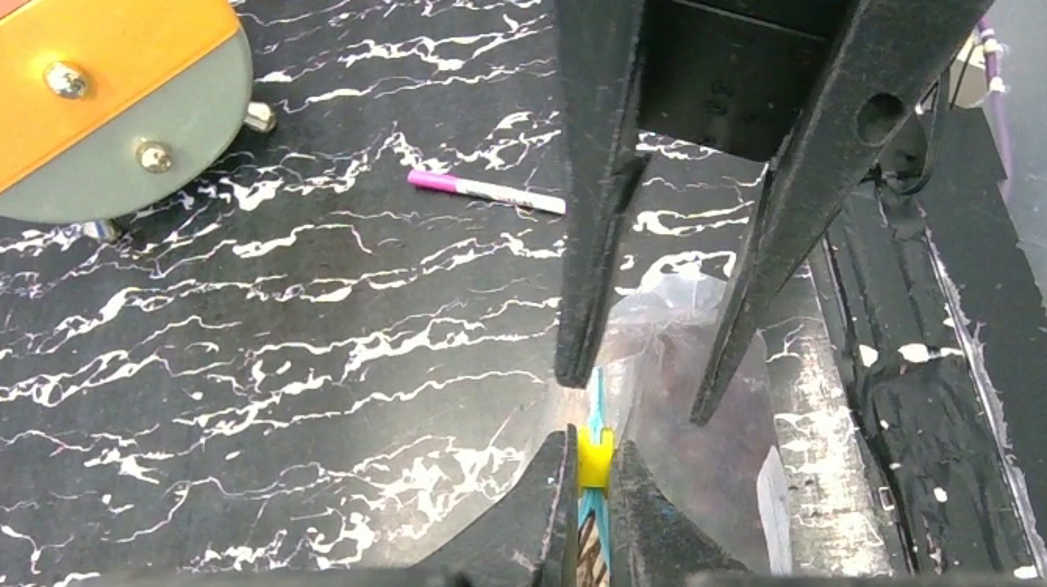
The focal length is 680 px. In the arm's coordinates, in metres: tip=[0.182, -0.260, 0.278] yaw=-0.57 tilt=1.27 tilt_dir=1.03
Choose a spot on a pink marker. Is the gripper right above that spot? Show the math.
Pink marker: at (486, 188)
Going straight down, the gripper lands at: (649, 581)
Error right in the picture ≈ -0.117 m
Error up in the picture ≈ 0.286 m
Picture right, in the arm's axes = (cos(yaw), sin(yaw)) = (cos(-0.57), sin(-0.57)) = (0.842, -0.540)
Picture up, in the arm's axes = (-sin(yaw), cos(yaw)) = (0.540, 0.842)
Move = error right × picture right + error up × picture up = -0.117 × (0.842, -0.540) + 0.286 × (0.540, 0.842) = (0.056, 0.304) m
Target = tip + move = (0.182, -0.260) + (0.056, 0.304) = (0.238, 0.044) m
Length of the move = √(0.056² + 0.304²) = 0.309 m
Lined up (within 0.02 m)? 0.309 ≥ 0.02, so no
